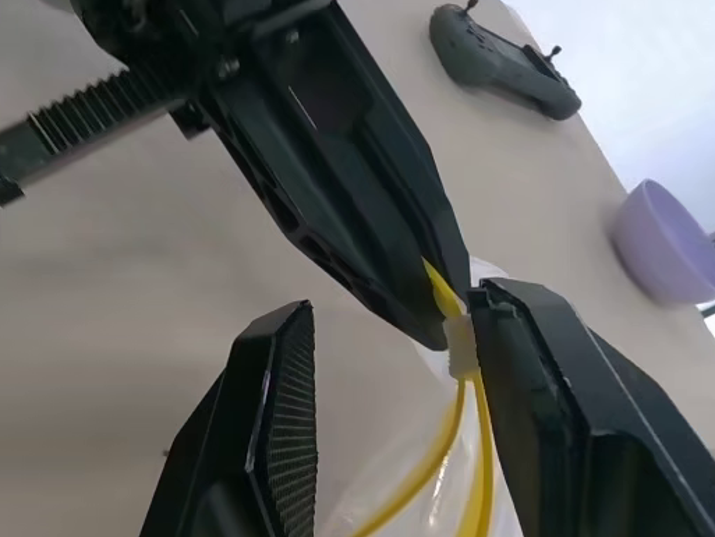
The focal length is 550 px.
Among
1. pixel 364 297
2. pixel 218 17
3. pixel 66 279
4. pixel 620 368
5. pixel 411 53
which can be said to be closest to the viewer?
pixel 620 368

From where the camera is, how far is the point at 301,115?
0.110 metres

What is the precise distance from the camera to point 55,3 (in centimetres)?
12.3

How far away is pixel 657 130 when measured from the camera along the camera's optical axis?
2.491ft

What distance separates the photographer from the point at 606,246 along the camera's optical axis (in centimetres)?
49.2

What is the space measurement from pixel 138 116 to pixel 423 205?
0.205 feet

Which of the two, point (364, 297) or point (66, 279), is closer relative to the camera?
point (364, 297)

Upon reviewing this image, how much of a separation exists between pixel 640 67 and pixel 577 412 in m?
0.858

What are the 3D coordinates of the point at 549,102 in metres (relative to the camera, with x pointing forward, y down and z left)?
(0.551, -0.167, -0.194)

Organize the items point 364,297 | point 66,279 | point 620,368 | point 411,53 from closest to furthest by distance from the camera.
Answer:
point 620,368 → point 364,297 → point 66,279 → point 411,53

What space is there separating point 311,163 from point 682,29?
832 mm

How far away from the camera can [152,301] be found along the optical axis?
0.189 metres

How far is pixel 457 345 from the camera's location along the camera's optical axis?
0.109 metres

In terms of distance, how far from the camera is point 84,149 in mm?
111

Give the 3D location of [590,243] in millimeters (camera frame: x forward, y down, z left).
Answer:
(476, -22, -201)

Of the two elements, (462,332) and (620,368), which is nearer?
(620,368)

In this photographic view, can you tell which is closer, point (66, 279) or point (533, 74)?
point (66, 279)

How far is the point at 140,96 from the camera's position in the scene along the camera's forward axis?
113mm

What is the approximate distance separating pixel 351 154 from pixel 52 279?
11.4 centimetres

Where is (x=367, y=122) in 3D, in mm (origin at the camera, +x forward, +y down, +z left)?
(113, -30, -2)

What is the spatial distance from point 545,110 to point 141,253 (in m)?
0.487

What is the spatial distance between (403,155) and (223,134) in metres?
0.038

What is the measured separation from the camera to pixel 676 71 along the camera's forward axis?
0.745 m
